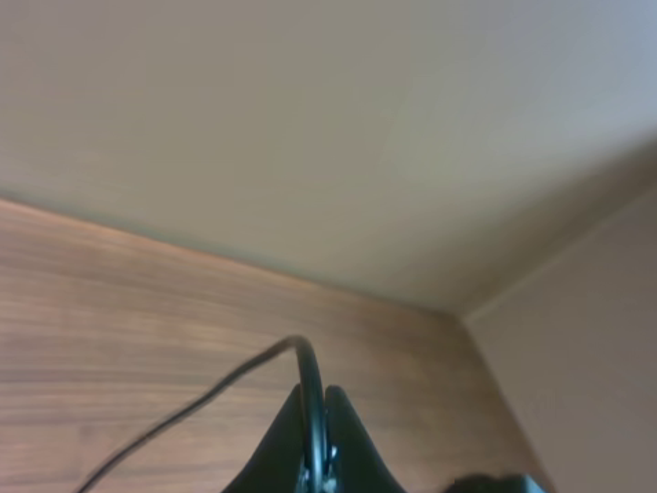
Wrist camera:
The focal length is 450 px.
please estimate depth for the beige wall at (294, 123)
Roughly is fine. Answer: 58 centimeters
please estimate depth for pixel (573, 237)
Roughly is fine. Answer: 104 centimeters
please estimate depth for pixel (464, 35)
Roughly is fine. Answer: 56 centimeters
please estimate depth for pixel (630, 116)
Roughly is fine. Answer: 77 centimeters
